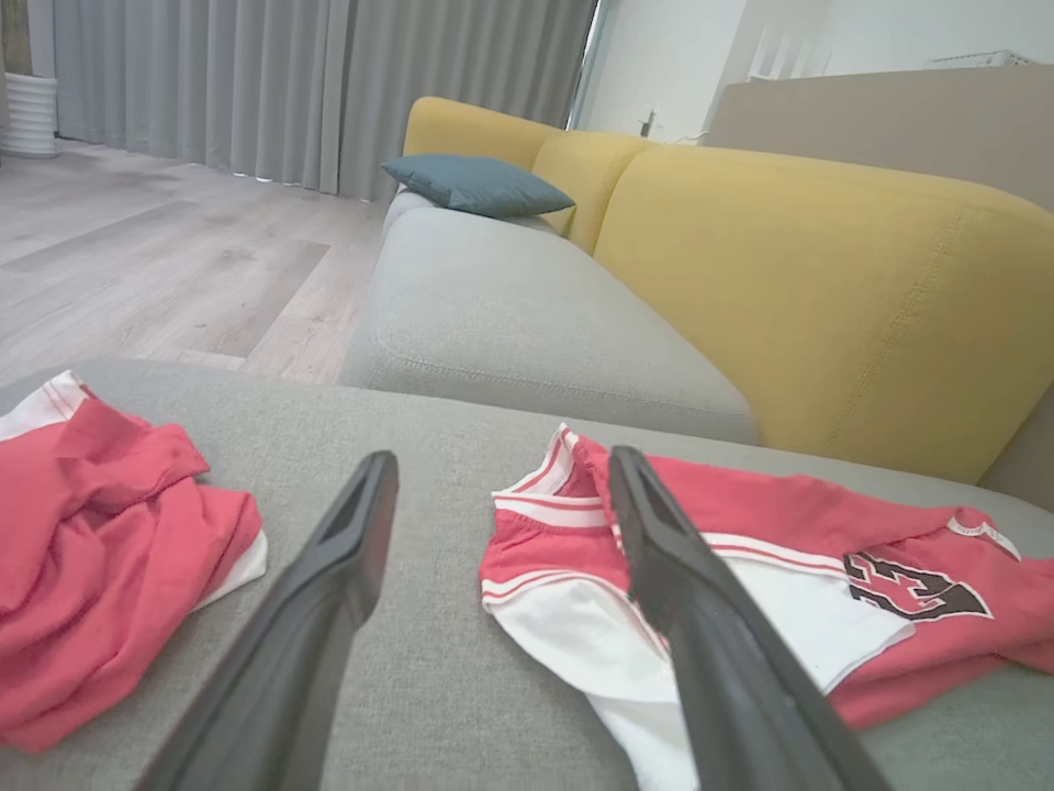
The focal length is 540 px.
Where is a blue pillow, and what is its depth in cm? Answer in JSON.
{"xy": [478, 186], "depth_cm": 160.1}
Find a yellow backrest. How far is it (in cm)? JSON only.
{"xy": [840, 285], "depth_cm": 68.6}
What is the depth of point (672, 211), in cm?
117.8
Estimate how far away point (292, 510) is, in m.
0.293
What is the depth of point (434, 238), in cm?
110.8
